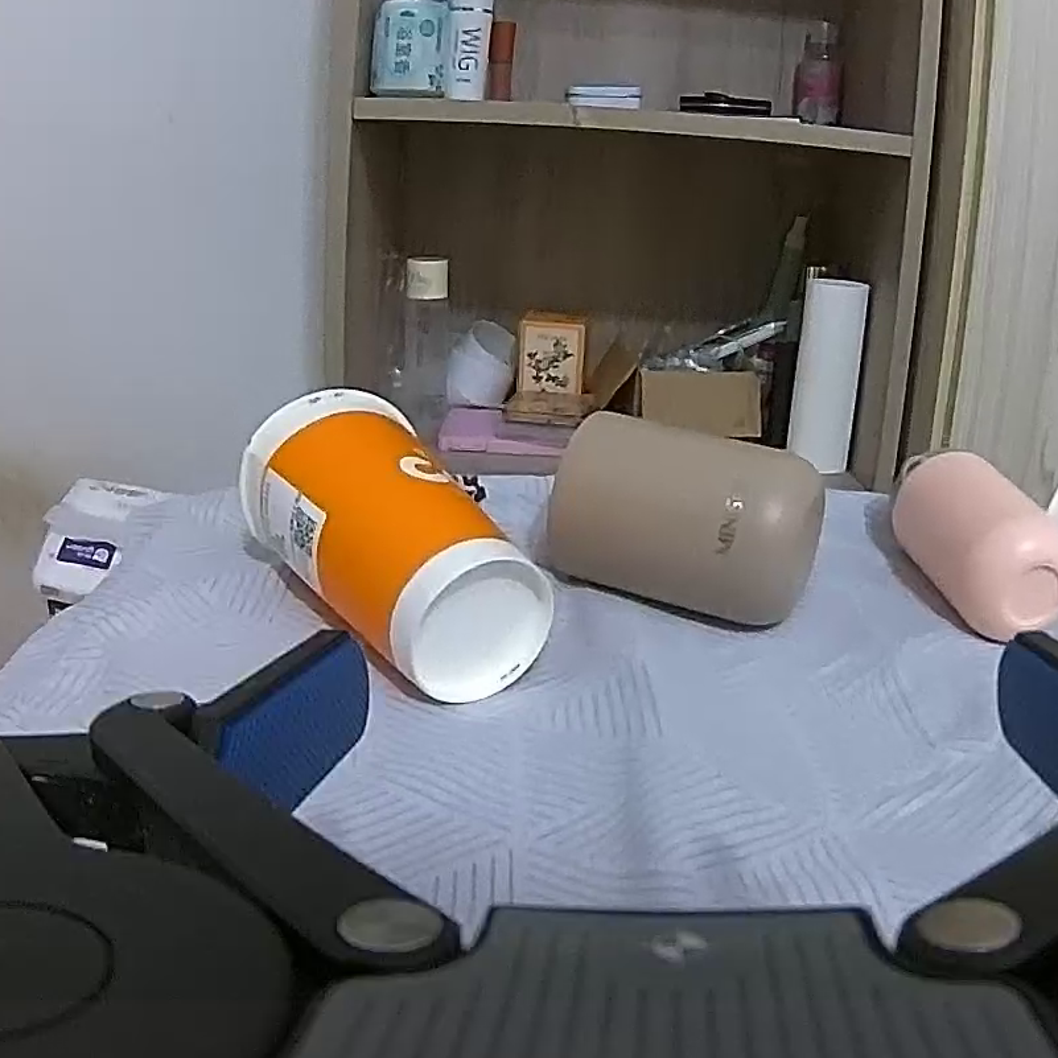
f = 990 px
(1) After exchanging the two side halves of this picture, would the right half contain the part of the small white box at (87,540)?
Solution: Yes
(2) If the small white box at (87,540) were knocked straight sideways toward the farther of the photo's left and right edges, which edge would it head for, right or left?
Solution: Right
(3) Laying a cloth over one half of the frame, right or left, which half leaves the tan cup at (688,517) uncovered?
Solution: Left
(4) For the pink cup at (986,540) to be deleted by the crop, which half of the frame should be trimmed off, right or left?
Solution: Right
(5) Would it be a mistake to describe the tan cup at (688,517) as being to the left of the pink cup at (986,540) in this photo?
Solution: No
